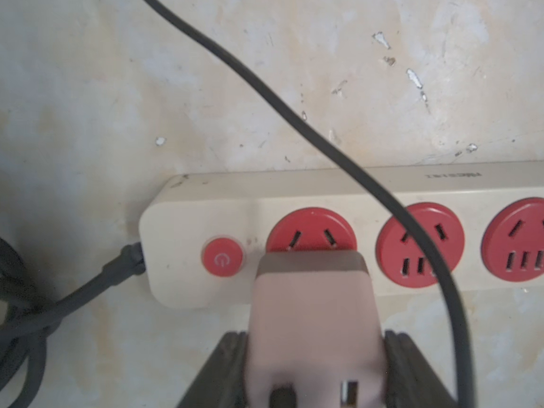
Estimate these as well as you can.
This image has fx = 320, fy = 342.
To stop the pink plug adapter from being pushed sideways into the red button at <222, 258>, which side of the pink plug adapter should a stopper go on, right or left, as the camera sees it? Left
Suppose each object is pasted where the other one was. Is the red button at <222, 258> now to the left or right of the pink plug adapter? Right
